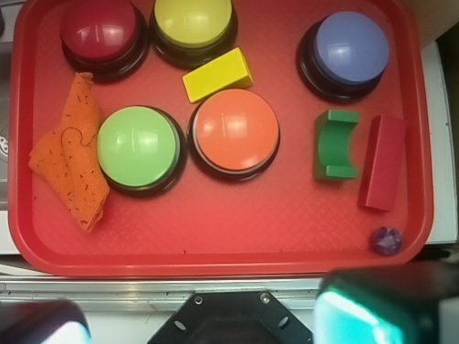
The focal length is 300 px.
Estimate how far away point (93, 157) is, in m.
0.255
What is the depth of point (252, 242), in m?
0.291
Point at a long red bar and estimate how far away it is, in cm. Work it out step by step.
Position in the image: (383, 161)
Edge pixels: (365, 160), (401, 166)
Span in pixels = √((401 − 365)² + (166 − 160)²) = 36 px
True span ≈ 3.5 cm
Distance = focal length × true span ÷ span in pixels = 300 × 3.5 ÷ 36 = 29.2 cm
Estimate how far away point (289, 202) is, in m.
0.292
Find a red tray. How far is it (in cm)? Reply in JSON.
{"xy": [229, 239], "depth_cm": 29.1}
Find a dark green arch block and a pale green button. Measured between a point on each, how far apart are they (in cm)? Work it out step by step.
Dark green arch block: at (336, 146), depth ≈ 28.2 cm
Pale green button: at (138, 148), depth ≈ 25.7 cm
Offset across the image ≈ 18.2 cm
Depth offset = 28.2 − 25.7 = 2.5 cm
Distance = √(offset across the image² + depth offset²) = √(18.2² + 2.5²) = 18.4 cm
